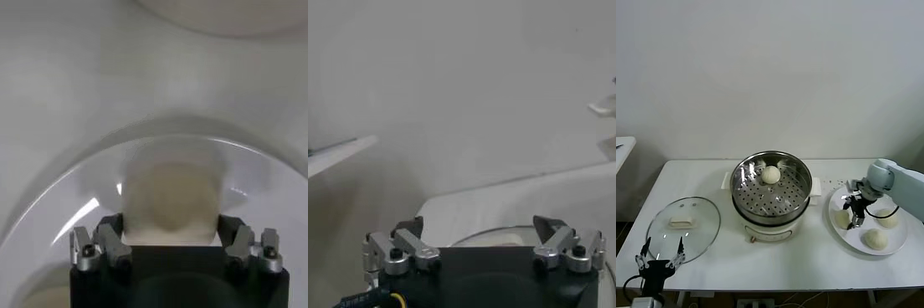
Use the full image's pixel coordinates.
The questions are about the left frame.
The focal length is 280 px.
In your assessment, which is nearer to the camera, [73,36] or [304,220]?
[304,220]

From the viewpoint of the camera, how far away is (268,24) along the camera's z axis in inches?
10.14

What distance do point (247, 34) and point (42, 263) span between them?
0.269 m

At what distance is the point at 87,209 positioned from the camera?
0.228 meters

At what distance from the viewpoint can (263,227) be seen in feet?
0.764

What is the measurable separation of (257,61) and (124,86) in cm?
12.5

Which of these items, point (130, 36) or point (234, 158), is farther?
point (130, 36)

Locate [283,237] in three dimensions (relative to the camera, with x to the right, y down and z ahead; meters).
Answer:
(0.110, 0.071, 0.232)

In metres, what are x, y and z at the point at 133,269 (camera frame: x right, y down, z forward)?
(-0.011, 0.061, 0.146)

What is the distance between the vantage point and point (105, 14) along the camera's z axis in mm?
262

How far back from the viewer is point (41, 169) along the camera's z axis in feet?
0.807

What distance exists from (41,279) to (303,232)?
0.722 ft

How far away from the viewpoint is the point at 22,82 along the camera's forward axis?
255 millimetres

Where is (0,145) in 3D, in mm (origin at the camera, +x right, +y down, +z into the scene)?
(-137, -7, 248)

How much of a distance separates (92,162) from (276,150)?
0.530ft

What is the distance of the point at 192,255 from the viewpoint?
16.0 centimetres

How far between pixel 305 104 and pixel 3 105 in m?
0.275

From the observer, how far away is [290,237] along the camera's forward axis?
0.232 meters

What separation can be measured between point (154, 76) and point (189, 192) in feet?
0.360

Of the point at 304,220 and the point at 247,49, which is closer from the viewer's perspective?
the point at 304,220

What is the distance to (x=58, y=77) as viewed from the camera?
25.5 centimetres
